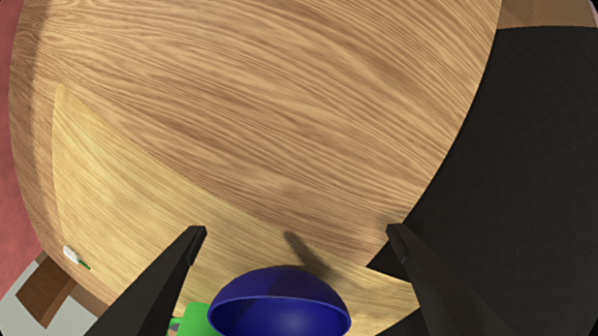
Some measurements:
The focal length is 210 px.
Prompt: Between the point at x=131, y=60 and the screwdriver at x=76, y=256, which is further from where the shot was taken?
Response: The screwdriver at x=76, y=256

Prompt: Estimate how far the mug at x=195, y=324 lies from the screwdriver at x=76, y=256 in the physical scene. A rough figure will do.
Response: 28cm

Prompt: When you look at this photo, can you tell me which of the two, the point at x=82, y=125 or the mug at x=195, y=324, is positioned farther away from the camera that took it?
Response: The mug at x=195, y=324

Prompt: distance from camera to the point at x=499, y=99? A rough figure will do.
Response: 38cm

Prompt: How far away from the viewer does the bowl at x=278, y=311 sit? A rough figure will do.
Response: 22cm

